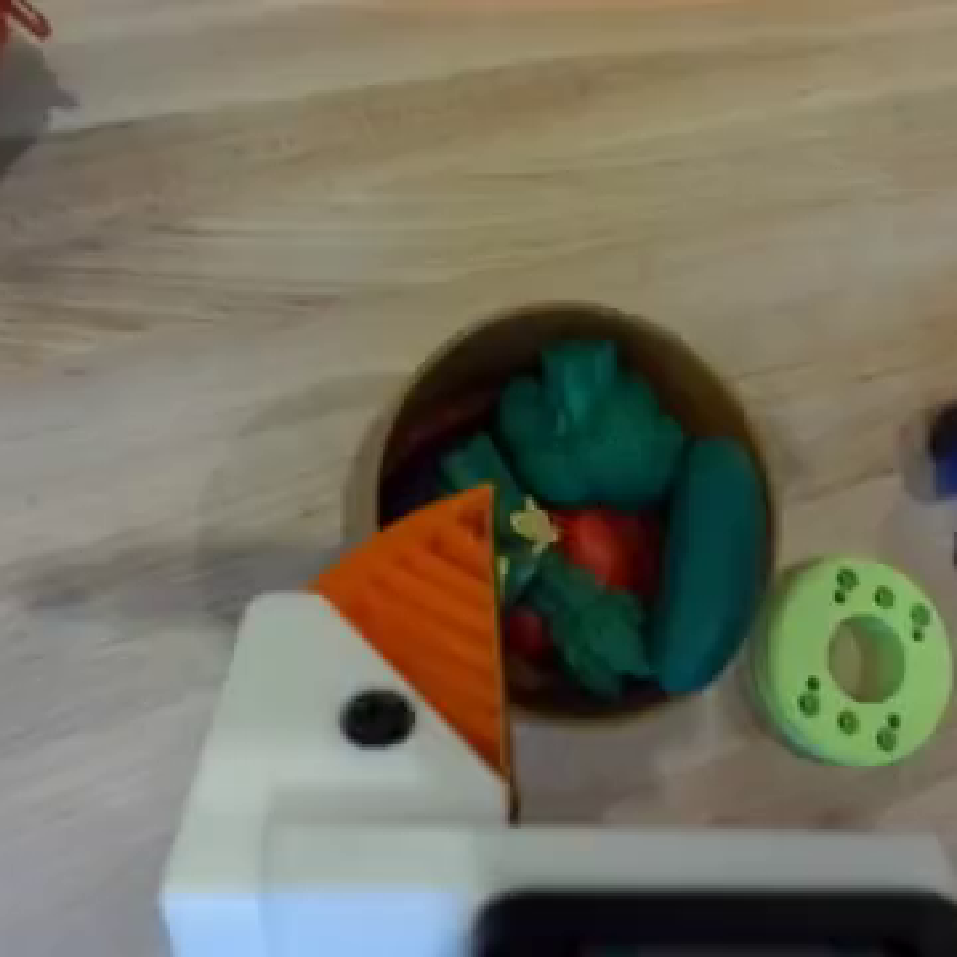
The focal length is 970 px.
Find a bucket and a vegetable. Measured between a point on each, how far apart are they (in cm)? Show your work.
Bucket: pixel (578, 400), depth ≈ 31.9 cm
Vegetable: pixel (716, 562), depth ≈ 30.8 cm
Offset in the image plane ≈ 6.8 cm
Depth offset = 31.9 - 30.8 = 1.1 cm
Straight-line distance = √(offset in the image plane² + depth offset²) = √(6.8² + 1.1²) = 6.9 cm
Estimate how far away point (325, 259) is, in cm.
40.3
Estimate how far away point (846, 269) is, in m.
0.47
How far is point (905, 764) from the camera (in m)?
0.43
